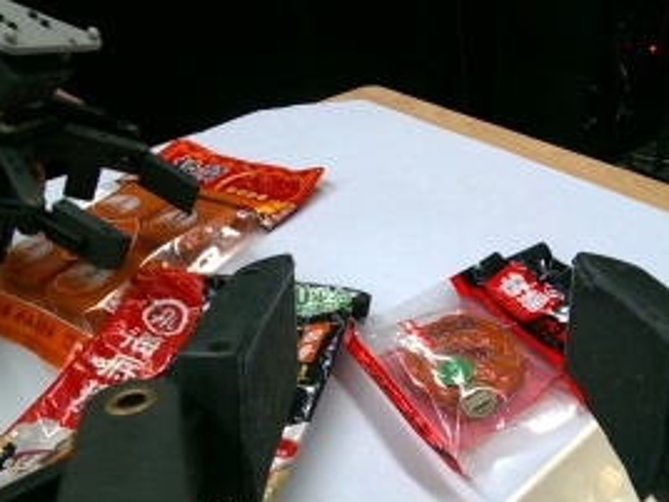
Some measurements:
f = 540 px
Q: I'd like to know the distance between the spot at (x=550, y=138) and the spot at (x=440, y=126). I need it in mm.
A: Roughly 1303mm in a straight line.
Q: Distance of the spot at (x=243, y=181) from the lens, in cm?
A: Close to 50.2cm.
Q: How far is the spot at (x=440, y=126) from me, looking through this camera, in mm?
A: Approximately 602mm.
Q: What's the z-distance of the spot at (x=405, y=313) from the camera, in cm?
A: That's 32.6cm.
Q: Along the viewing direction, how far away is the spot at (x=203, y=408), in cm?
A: Somewhere near 7.1cm.
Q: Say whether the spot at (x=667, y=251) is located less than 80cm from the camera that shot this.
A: Yes.
